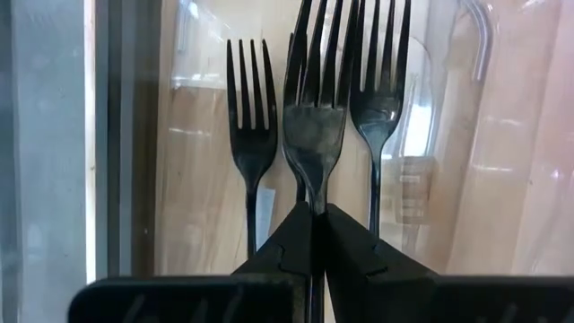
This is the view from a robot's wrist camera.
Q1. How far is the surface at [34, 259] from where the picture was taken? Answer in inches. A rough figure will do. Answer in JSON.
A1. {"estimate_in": 6}

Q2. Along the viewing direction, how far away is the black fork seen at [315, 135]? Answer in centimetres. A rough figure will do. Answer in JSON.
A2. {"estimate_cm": 10}

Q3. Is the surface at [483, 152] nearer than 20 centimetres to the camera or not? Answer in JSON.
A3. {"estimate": true}

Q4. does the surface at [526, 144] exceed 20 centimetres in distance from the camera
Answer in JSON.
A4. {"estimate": false}

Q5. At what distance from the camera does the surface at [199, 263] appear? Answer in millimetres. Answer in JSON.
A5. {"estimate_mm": 154}

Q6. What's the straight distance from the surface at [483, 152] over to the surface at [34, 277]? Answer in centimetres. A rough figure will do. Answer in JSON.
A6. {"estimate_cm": 25}

